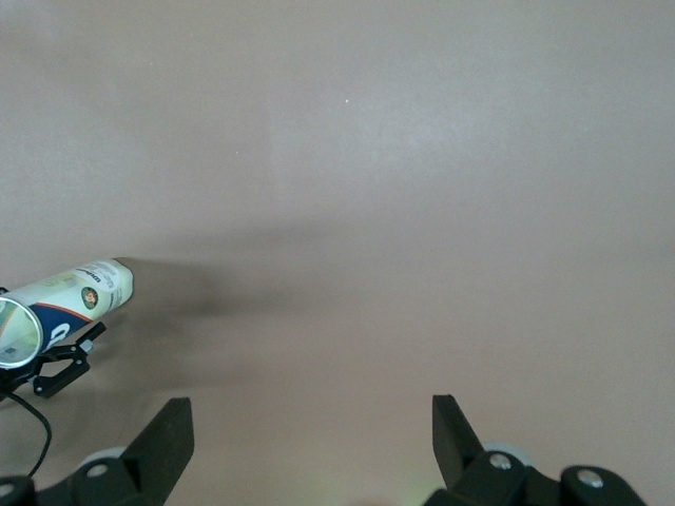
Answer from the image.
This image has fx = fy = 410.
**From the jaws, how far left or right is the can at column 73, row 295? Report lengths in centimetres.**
Left: 29.5 cm

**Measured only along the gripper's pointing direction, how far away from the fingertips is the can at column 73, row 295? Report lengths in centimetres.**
30.7 cm

